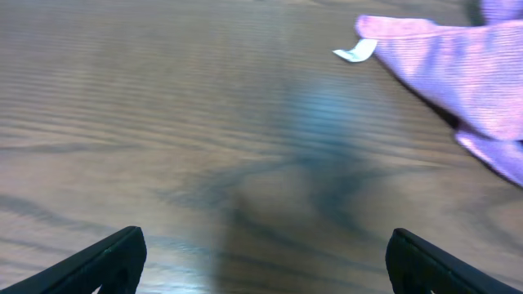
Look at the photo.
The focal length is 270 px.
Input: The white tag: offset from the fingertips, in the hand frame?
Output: Right by 8.9 cm / up by 4.0 cm / forward by 19.4 cm.
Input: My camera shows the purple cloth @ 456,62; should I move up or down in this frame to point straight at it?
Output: Up.
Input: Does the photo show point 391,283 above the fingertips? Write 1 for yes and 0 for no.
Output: 0.
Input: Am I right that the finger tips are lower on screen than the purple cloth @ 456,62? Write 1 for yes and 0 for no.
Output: 1.
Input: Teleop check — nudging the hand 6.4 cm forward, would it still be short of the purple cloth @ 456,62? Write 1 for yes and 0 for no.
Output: 1
